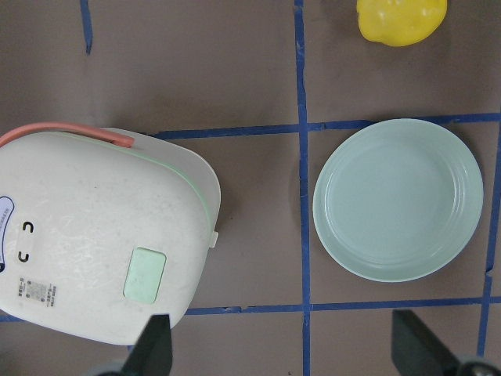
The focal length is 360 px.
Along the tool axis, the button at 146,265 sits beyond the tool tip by 0.12 metres.
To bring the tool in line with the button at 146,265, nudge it left.
